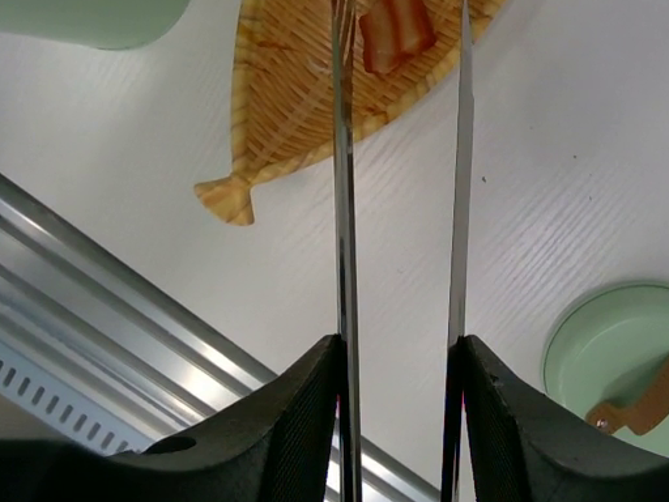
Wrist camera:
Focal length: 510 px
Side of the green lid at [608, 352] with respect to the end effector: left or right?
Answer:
right
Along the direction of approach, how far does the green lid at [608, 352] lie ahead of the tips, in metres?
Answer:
~0.068 metres
